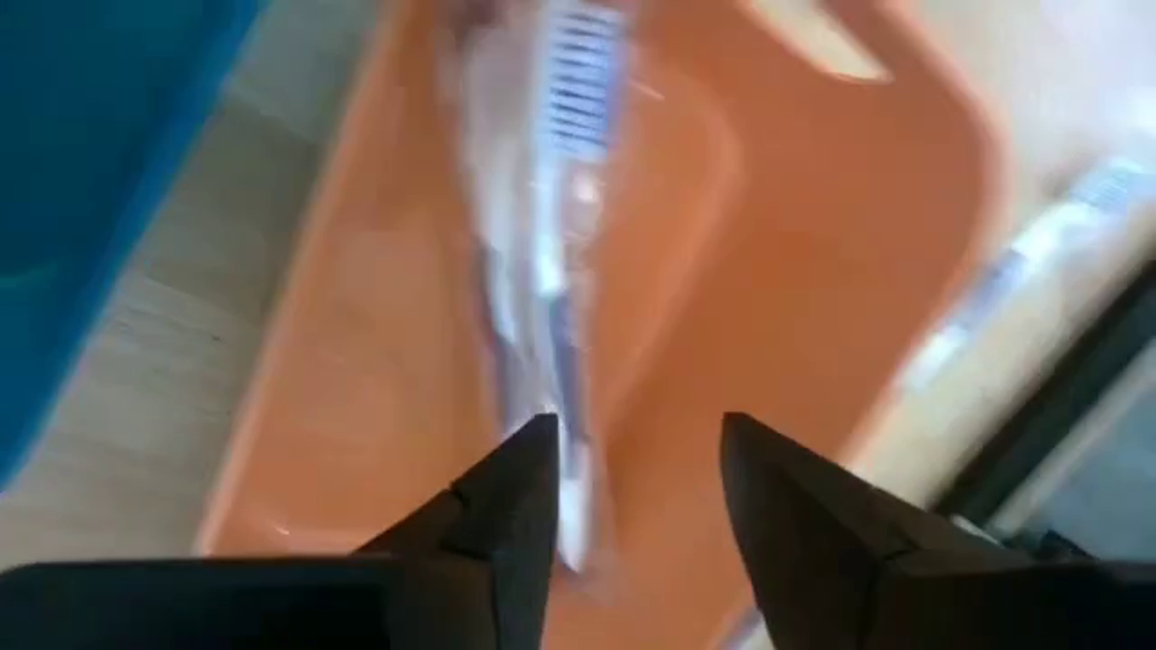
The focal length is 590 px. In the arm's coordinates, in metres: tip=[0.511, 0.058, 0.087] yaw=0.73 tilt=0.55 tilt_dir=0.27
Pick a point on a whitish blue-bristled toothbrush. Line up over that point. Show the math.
Whitish blue-bristled toothbrush: pixel (551, 271)
Going straight down, the gripper lands at: (540, 325)
Error right in the image ≈ 0.003 m
Error up in the image ≈ 0.014 m
Image right, in the arm's axes = (cos(yaw), sin(yaw)) = (cos(0.73), sin(0.73)) = (0.745, 0.667)
Image up, in the arm's axes = (-sin(yaw), cos(yaw)) = (-0.667, 0.745)
Move = error right × image right + error up × image up = 0.003 × (0.745, 0.667) + 0.014 × (-0.667, 0.745) = (-0.007, 0.012) m
Target = tip + move = (0.511, 0.058) + (-0.007, 0.012) = (0.504, 0.070) m
Length of the move = √((-0.007)² + 0.012²) = 0.014 m
Lined up to begin with (within 0.02 m)? 0.014 < 0.02, so yes
